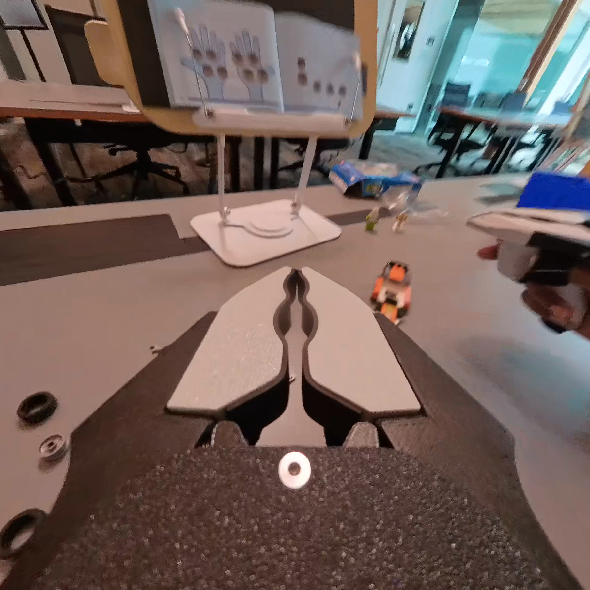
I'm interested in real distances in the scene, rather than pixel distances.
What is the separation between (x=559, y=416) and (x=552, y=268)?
0.141 meters

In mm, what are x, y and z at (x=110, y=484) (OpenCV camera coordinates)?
(-35, 36, 51)

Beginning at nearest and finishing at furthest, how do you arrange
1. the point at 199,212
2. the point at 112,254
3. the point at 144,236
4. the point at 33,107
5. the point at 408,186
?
the point at 112,254
the point at 144,236
the point at 199,212
the point at 408,186
the point at 33,107

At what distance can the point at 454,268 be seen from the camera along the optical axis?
0.424m

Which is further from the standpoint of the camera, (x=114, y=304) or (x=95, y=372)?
(x=114, y=304)

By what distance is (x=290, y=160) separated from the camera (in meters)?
3.256

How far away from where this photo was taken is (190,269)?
35.2 centimetres

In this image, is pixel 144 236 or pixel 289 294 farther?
pixel 144 236

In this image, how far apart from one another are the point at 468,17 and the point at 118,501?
7236 millimetres

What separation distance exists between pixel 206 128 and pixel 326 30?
0.691ft

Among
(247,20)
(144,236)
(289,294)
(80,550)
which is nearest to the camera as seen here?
(80,550)

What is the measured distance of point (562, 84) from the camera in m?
4.575

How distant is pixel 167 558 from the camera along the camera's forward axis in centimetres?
4.0

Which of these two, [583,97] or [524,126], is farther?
[524,126]

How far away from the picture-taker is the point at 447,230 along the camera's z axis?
0.533 m

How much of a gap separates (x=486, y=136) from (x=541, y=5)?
10.216 ft

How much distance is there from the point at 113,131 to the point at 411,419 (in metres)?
1.825

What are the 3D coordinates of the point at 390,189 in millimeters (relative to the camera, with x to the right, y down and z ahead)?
(228, -252, 615)

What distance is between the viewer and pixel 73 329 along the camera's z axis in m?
0.263

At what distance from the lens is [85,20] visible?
5.256 ft

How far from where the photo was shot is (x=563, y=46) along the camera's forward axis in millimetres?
4241

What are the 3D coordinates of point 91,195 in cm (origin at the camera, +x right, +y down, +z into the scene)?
(-151.0, -74.4, 196.4)
